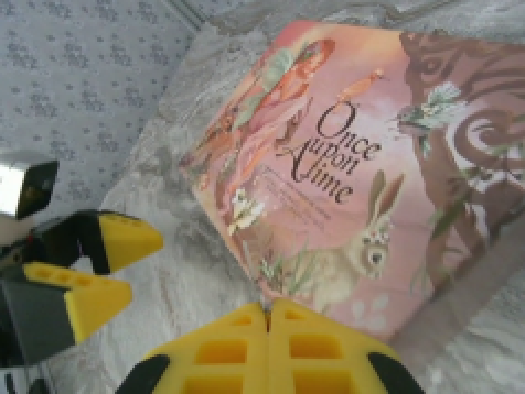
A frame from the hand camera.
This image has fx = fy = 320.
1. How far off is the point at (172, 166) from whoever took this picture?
around 51.0 cm
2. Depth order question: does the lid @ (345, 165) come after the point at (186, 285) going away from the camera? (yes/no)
no
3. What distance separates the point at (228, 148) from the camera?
around 26.6 cm
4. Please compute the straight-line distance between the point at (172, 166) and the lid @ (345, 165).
around 38.1 cm
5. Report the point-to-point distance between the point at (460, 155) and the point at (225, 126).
around 19.0 cm
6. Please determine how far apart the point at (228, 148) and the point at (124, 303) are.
around 13.9 cm
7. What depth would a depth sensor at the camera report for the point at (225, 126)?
around 28.2 cm
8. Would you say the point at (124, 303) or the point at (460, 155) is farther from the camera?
the point at (124, 303)
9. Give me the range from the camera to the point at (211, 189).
around 25.8 cm
